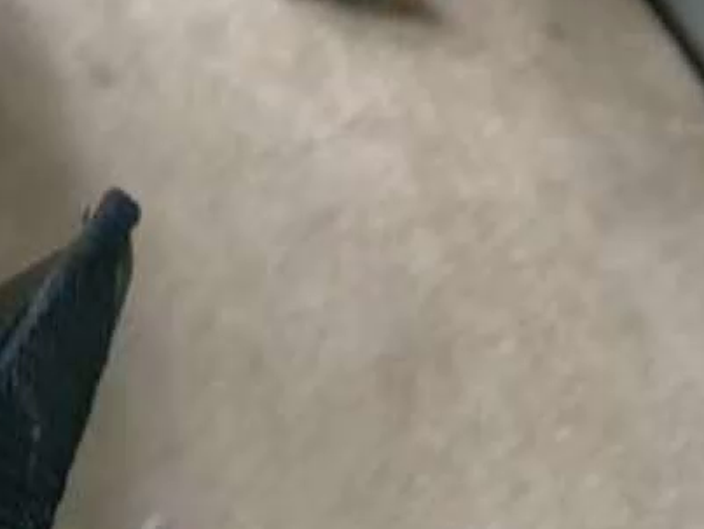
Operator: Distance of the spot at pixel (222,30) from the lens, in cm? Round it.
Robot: Around 50 centimeters
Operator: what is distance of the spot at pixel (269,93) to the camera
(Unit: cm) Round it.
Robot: Around 49 centimeters
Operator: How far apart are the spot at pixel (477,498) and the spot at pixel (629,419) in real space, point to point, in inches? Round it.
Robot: Around 5 inches
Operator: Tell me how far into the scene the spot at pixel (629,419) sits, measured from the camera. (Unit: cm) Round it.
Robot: Around 47 centimeters
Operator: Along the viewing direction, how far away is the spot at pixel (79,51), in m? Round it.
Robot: Around 0.44 meters
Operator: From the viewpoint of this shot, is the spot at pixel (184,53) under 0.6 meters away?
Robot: Yes
